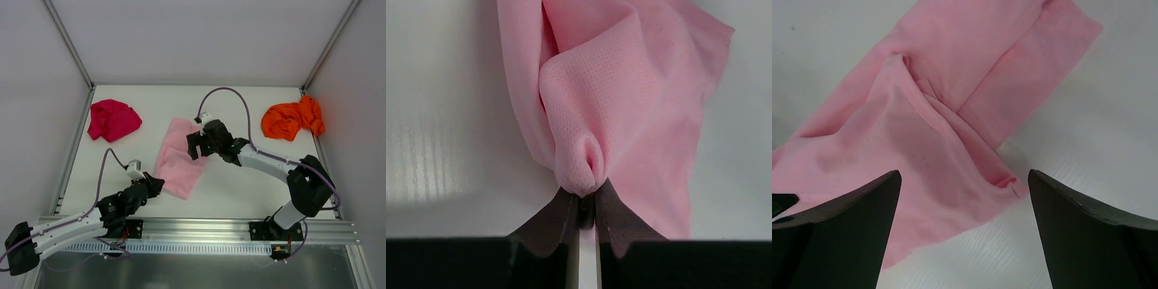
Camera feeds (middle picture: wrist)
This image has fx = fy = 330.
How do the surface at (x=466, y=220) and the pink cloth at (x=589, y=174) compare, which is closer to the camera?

The pink cloth at (x=589, y=174).

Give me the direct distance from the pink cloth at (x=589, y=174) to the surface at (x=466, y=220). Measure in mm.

It comes to 77 millimeters.

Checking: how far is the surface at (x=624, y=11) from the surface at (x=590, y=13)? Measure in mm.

They're about 20 millimeters apart.

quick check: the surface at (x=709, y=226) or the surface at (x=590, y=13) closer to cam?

The surface at (x=590, y=13) is closer.

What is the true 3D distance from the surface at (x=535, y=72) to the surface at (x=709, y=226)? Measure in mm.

Roughly 218 millimeters in a straight line.

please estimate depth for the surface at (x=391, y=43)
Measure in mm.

Roughly 153 millimeters from the viewpoint.

